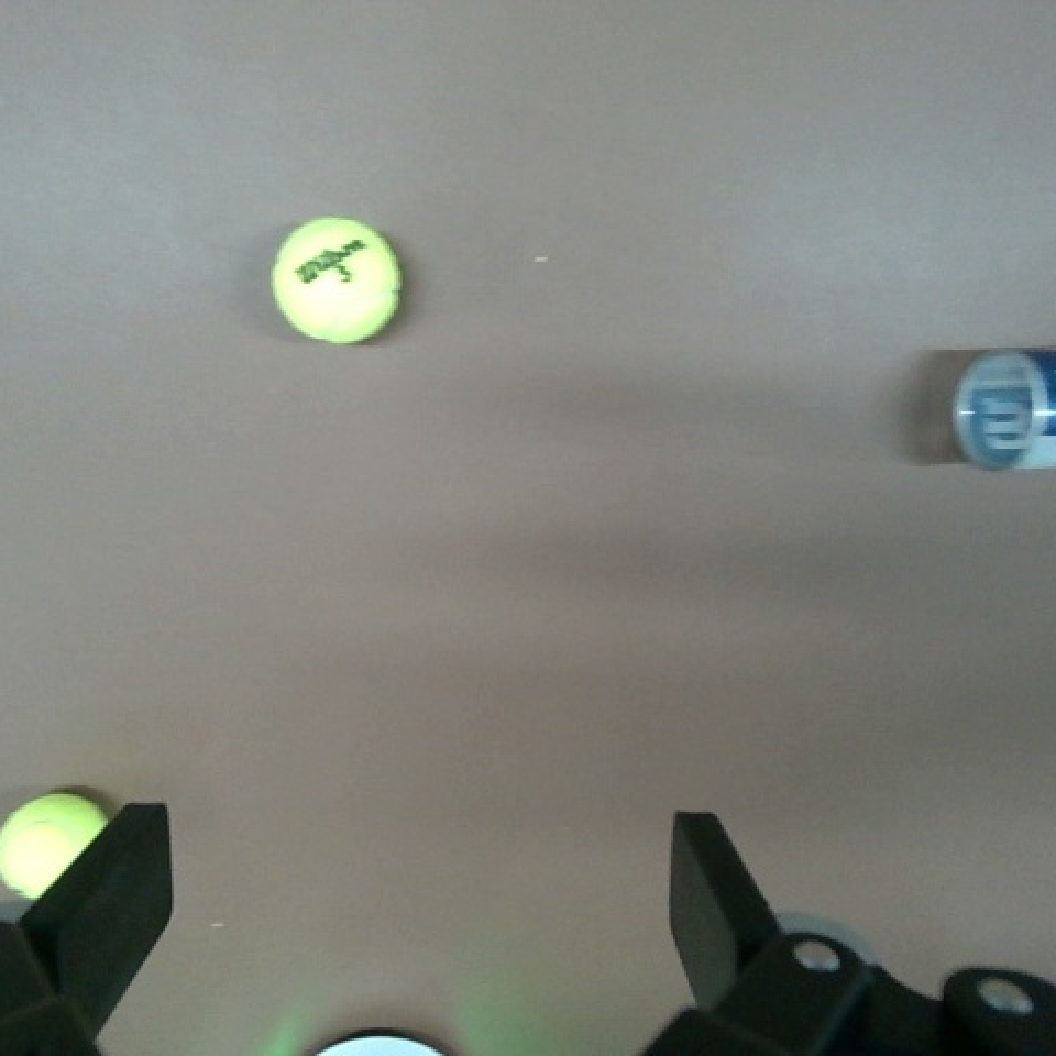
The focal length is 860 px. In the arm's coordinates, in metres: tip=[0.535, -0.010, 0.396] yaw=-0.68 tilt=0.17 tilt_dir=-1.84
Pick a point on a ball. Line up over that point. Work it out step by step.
Ball: pixel (333, 269)
Going straight down, the gripper lands at: (416, 484)
Offset right in the image ~ -0.040 m
Offset up in the image ~ 0.130 m
Image right, in the arm's axes = (cos(yaw), sin(yaw)) = (cos(-0.68), sin(-0.68)) = (0.778, -0.629)
Image up, in the arm's axes = (-sin(yaw), cos(yaw)) = (0.629, 0.778)
Move = offset right * image right + offset up * image up = -0.040 * (0.778, -0.629) + 0.130 * (0.629, 0.778) = (0.051, 0.126) m
Target = tip + move = (0.535, -0.010) + (0.051, 0.126) = (0.586, 0.116) m
Distance to move = sqrt(0.051**2 + 0.126**2) = 0.136 m
Lined up before the move (within 0.02 m)? 0.136 >= 0.02, so no
